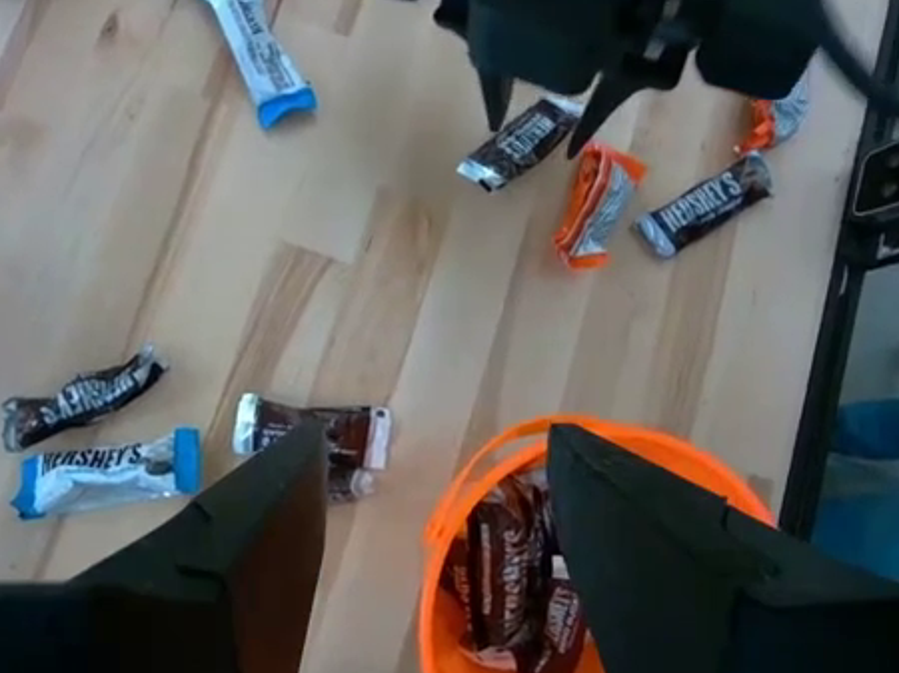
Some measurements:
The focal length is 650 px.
<question>sideways move needed to align with the dark brown candy bar @ (102, 390)?</question>
<answer>Left: 149 millimeters</answer>
<question>Please estimate how far the dark brown candy bar @ (102, 390) lies ahead of the gripper tips along its pointing axis.</question>
<answer>195 millimeters</answer>
